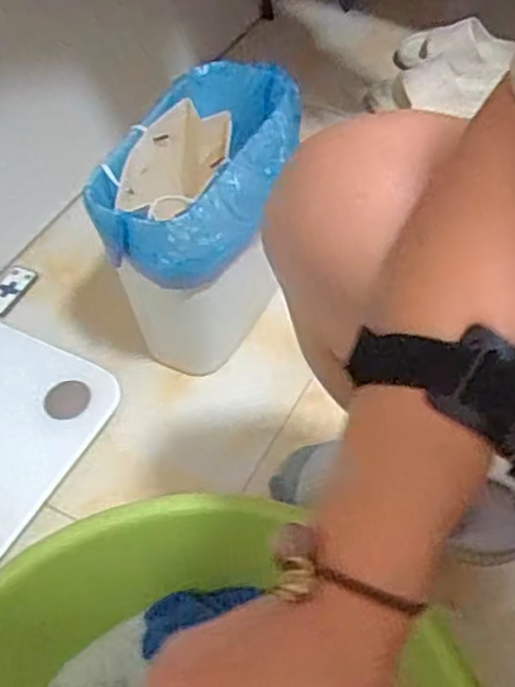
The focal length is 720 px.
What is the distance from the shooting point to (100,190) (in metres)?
0.746

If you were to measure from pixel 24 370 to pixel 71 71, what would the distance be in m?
0.739

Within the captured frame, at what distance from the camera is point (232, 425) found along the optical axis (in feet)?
2.813

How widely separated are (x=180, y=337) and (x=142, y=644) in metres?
0.366

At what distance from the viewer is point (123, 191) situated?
74.5cm

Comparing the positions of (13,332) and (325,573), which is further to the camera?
(13,332)

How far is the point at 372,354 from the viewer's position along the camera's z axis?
0.961 ft

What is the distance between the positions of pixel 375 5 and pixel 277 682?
1.293 metres

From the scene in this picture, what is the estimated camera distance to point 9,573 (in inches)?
23.94

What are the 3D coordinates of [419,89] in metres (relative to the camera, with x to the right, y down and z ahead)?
(0.260, -0.406, 1.152)

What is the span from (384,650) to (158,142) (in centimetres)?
65.1

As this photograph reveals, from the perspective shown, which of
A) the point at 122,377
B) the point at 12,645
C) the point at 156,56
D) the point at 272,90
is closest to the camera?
the point at 12,645

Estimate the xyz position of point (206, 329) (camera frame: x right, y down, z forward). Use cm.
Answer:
(-6.3, -1.7, 91.2)

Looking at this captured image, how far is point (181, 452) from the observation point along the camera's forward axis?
0.840 meters

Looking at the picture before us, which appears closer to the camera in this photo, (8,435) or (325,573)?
(325,573)

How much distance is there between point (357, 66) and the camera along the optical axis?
1.288 metres

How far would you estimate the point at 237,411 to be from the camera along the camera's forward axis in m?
0.867

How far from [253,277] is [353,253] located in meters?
0.539

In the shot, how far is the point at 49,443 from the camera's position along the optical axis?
0.858 meters

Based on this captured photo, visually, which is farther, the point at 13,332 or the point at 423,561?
the point at 13,332

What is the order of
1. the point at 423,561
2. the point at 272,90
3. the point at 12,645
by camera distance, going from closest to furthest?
the point at 423,561
the point at 12,645
the point at 272,90

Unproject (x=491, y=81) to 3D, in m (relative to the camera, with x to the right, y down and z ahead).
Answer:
(0.395, -0.441, 1.206)

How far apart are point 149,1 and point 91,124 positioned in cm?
24.1
